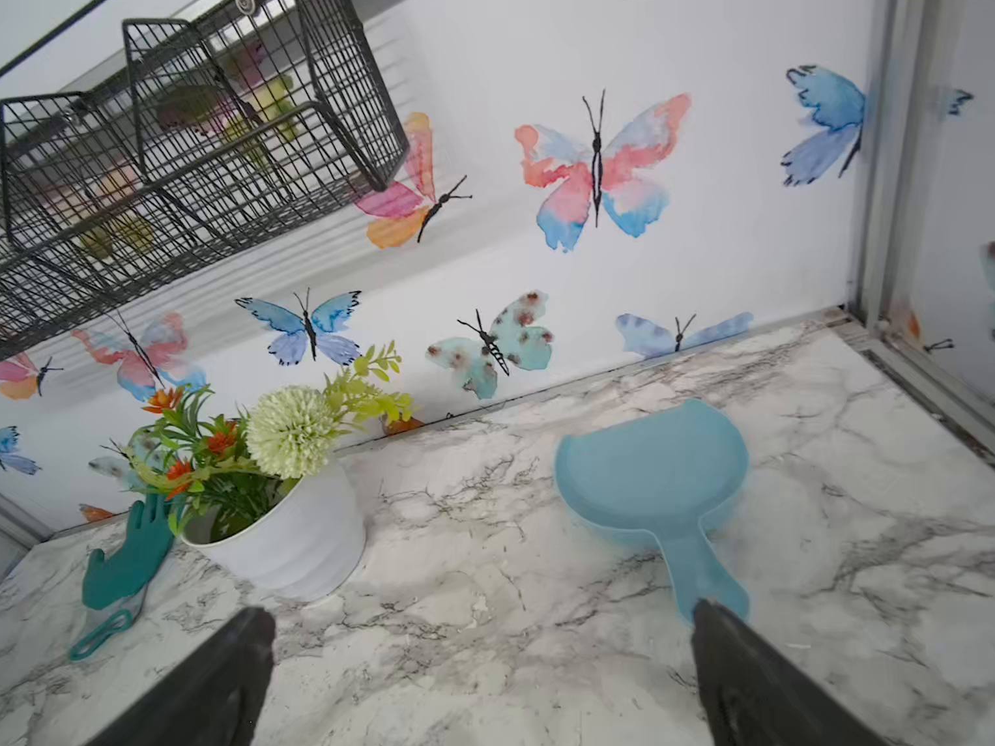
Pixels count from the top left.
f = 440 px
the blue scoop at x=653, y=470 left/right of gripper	right
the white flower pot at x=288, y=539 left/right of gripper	left
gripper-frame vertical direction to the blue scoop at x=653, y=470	down
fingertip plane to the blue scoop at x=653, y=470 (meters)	0.226
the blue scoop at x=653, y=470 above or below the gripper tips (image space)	above
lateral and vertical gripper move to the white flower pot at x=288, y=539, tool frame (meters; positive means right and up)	(-0.141, -0.162)
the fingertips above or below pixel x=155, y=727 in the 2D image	above
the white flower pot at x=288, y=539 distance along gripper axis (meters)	0.188
